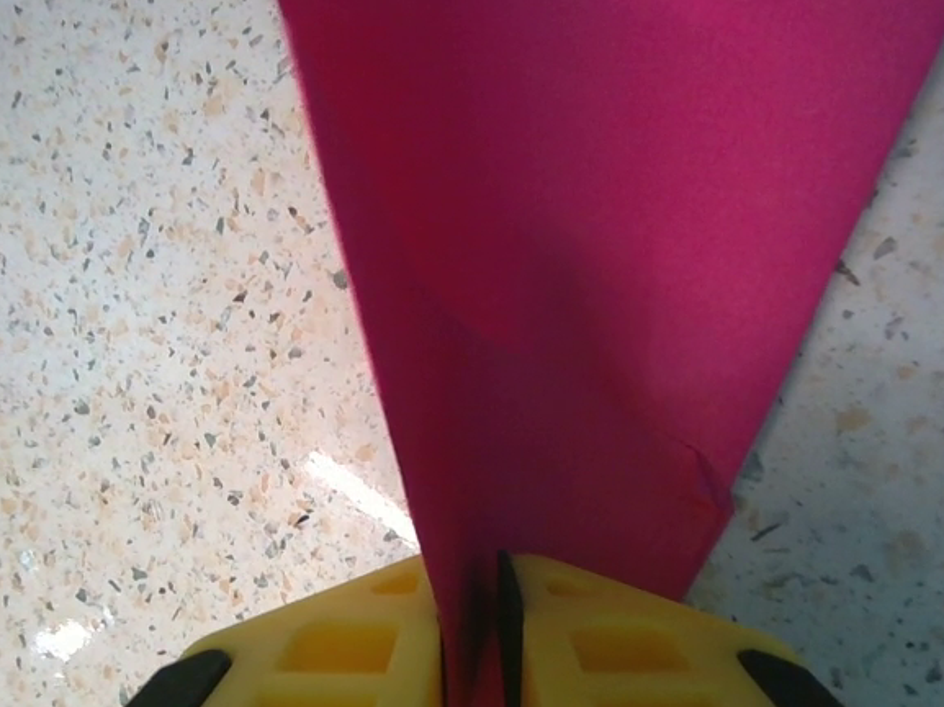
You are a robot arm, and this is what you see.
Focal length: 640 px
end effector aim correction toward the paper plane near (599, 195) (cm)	right: 2, up: 5
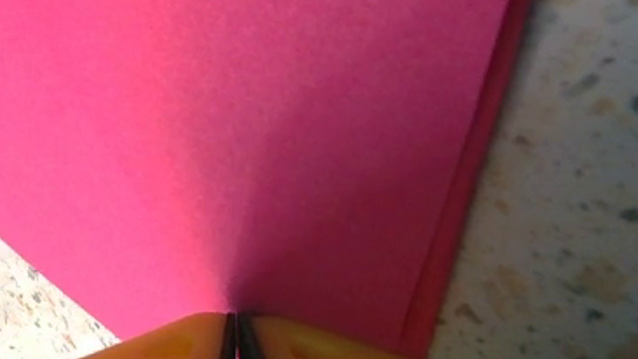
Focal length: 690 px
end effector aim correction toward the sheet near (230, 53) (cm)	left: 0, up: 4
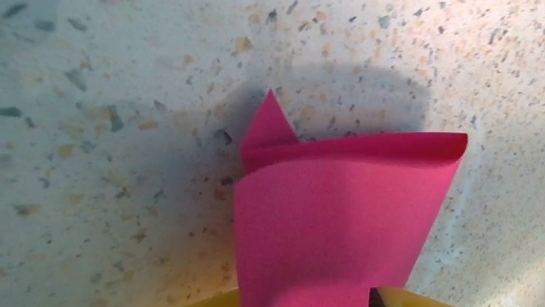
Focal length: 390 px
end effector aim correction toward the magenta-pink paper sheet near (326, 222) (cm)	right: 0, up: 2
